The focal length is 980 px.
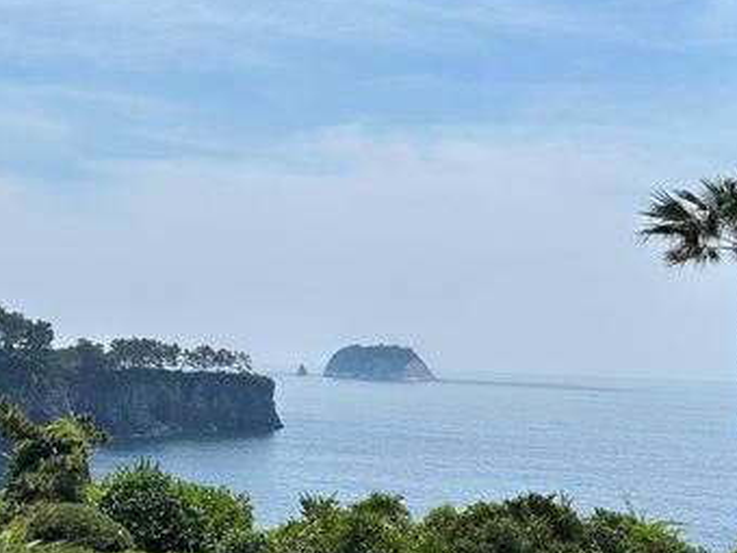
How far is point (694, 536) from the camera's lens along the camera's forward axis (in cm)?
4646

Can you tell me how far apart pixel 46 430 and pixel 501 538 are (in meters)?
19.3

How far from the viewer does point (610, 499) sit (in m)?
60.4

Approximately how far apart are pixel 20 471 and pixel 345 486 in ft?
142

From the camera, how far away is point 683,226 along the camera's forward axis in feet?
71.1

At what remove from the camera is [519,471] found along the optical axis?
76462 millimetres

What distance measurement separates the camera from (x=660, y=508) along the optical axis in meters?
57.4

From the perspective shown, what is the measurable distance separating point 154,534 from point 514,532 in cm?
713

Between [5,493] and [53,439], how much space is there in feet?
6.56

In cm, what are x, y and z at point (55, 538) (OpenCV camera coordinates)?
(-486, 406, 1471)

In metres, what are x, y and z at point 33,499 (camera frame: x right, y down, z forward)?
(-8.71, 5.80, 24.61)

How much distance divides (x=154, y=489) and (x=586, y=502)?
1823 inches

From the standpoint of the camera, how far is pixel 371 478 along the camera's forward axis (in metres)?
73.7

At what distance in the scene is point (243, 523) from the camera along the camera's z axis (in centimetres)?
1744

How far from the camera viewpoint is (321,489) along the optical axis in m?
68.9

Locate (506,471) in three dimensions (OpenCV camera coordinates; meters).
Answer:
(10.27, 14.92, 76.23)

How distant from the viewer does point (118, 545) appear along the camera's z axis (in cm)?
1500
